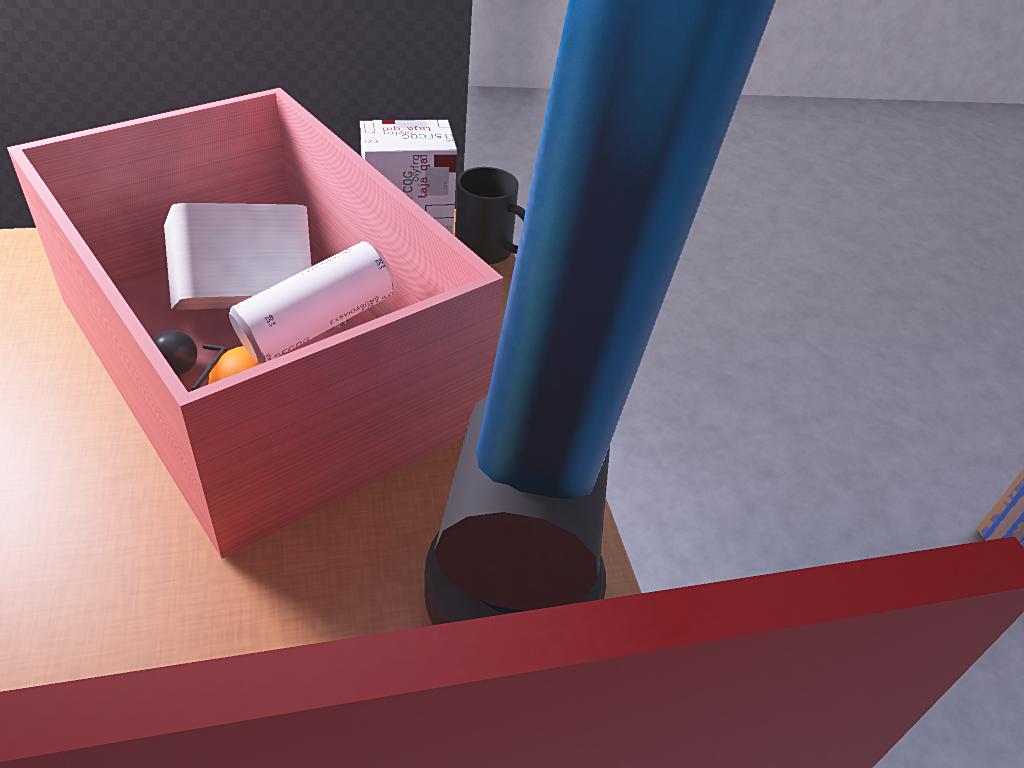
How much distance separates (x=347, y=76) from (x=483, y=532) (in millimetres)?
867

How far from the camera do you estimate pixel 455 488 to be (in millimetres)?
531

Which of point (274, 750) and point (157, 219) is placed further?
point (157, 219)

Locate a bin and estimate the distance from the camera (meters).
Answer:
(232, 251), 0.724 meters

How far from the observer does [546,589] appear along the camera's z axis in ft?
1.75

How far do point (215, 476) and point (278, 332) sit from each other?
139 millimetres

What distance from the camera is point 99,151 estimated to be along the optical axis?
772 mm

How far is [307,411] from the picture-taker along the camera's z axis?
605mm

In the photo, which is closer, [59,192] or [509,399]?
[509,399]

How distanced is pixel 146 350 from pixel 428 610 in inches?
10.70

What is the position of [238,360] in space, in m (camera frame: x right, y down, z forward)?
(-0.231, -0.020, 0.700)

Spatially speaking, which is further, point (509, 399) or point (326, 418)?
point (326, 418)

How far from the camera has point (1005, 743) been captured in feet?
5.01

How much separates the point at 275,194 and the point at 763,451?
144.4 cm

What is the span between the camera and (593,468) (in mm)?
498

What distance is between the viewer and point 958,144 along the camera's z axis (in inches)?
130.85

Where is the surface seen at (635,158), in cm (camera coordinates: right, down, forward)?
(5.1, -9.3, 34.1)

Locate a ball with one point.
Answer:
[177,350]

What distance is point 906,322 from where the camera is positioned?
2.44 meters
